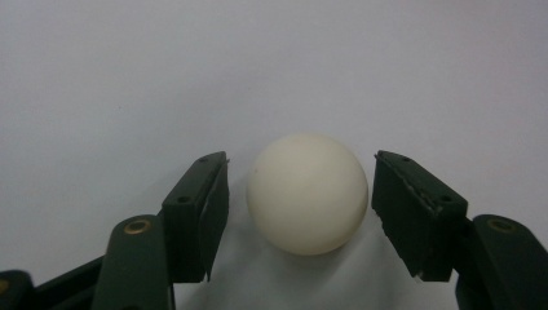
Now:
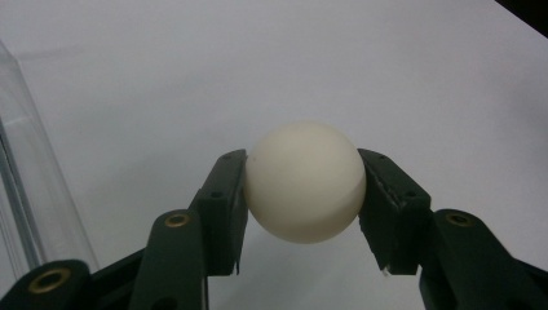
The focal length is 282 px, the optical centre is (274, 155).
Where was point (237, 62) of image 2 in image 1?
[182, 35]
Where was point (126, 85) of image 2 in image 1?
[16, 92]
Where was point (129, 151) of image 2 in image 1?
[9, 189]
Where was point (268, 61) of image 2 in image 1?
[227, 26]
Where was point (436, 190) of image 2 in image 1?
[513, 172]
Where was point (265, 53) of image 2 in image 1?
[223, 17]
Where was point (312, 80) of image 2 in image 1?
[293, 41]
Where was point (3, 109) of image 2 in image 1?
out of view
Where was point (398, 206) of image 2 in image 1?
on the gripper
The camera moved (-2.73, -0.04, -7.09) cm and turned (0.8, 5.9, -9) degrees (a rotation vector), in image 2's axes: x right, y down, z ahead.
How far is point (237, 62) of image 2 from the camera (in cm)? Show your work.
Match in image 1: (182, 35)
Lens distortion: small
Without the rotation = (182, 35) rotated by (-0.8, -5.9, 9) degrees = (170, 20)
Disparity in x = 170 - 237 = -67 px
Pixels from centre = 170 - 274 = -104 px
Depth = (focal length × move right - pixels from centre × move ahead) / disparity = (282 × (-2.73) - (-104) × (-7.09)) / (-67) = (-769.86 - 737.36) / (-67) = -1507.22 / (-67) = 22.5 cm
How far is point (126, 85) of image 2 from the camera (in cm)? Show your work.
Match in image 1: (16, 92)
Lens distortion: small
Without the rotation = (16, 92) rotated by (-0.8, -5.9, 9) degrees = (-27, 44)
Disparity in x = -27 - 126 = -153 px
Pixels from centre = -27 - 274 = -301 px
Depth = (focal length × move right - pixels from centre × move ahead) / disparity = (282 × (-2.73) - (-301) × (-7.09)) / (-153) = (-769.86 - 2134.09) / (-153) = -2903.95 / (-153) = 19.0 cm
